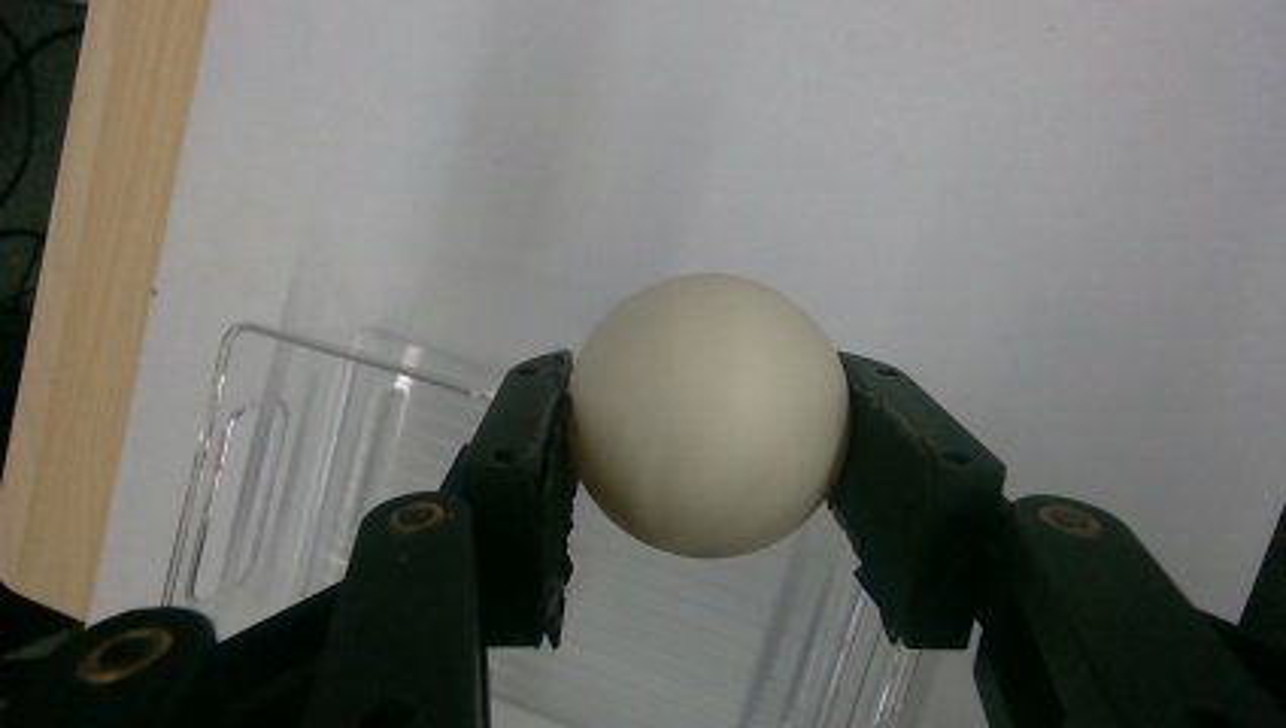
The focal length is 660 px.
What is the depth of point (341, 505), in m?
0.33
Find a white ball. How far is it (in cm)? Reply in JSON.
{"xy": [708, 374], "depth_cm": 7.5}
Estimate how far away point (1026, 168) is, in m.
0.26
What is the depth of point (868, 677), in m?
0.28
